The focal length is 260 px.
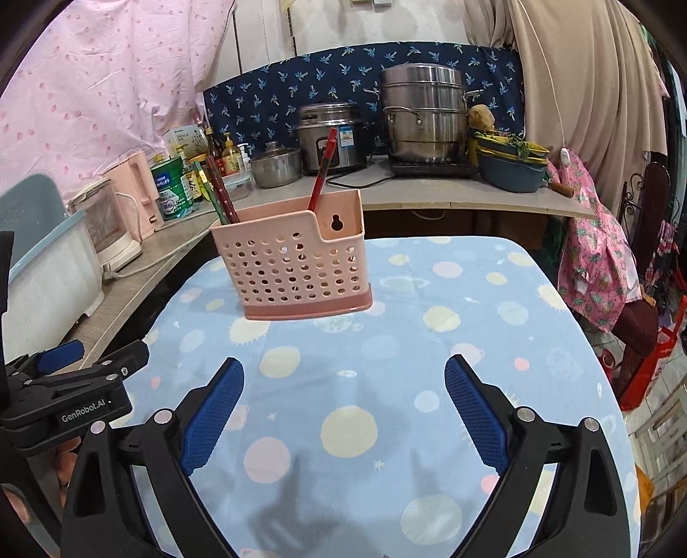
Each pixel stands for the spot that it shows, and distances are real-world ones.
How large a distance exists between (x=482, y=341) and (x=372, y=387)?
0.14 metres

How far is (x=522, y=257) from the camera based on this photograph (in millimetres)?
401

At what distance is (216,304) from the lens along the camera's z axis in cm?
40.6

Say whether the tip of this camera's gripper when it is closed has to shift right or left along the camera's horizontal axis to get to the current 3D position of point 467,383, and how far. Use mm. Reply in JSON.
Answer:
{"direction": "right", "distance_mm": 46}

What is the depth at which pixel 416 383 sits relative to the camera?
9.82 inches

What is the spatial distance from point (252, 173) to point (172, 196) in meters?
0.29

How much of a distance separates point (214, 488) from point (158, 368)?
0.680 feet

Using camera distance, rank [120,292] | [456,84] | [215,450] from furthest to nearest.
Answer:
[456,84]
[120,292]
[215,450]

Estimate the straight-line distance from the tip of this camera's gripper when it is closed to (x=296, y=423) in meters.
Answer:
0.15

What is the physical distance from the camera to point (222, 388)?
9.1 centimetres

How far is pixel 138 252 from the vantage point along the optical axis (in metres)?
0.48

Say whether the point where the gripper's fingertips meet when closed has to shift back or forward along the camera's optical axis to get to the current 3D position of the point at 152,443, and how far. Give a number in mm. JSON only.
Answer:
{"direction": "back", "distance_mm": 77}

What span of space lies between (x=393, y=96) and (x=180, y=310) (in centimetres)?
77.6

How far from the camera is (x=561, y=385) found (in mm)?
202

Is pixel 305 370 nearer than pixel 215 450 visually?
No

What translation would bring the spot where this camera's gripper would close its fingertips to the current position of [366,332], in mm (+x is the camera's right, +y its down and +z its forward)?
(24, 16, 190)

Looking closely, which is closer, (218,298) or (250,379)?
(250,379)

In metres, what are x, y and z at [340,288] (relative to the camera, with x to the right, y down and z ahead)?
(-0.006, 0.000, 0.334)

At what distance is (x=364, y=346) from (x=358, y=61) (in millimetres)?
1093

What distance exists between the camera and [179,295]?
445mm

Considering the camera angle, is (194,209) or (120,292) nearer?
(120,292)

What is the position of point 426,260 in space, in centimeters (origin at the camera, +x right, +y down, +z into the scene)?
(13.5, -4.7, 42.7)

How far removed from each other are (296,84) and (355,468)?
123.9 cm

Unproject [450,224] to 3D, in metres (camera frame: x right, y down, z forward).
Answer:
(0.301, -0.182, 0.706)

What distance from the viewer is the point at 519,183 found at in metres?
0.59

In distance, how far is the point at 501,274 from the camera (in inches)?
14.49

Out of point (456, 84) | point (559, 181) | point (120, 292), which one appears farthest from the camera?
point (559, 181)
